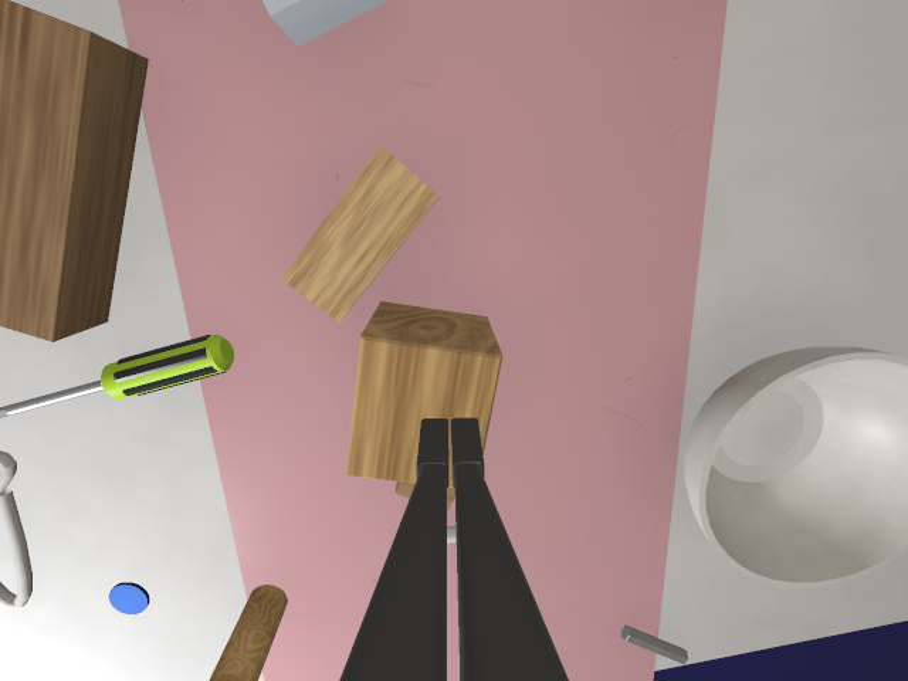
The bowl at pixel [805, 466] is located 21.1 centimeters from the end effector's fingertips.
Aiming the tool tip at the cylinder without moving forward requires 10.2 centimeters to the left and 13.9 centimeters down.
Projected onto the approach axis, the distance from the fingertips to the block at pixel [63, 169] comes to 4.3 centimeters.
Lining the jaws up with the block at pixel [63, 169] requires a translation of 14.2 centimeters to the left and 8.5 centimeters up.
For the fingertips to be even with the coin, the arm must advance 6.6 centimeters.
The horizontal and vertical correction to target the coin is 18.4 centimeters to the left and 14.6 centimeters down.
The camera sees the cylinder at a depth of 23.9 centimeters.
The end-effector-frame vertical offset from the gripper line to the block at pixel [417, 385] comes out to 1.0 centimeters up.
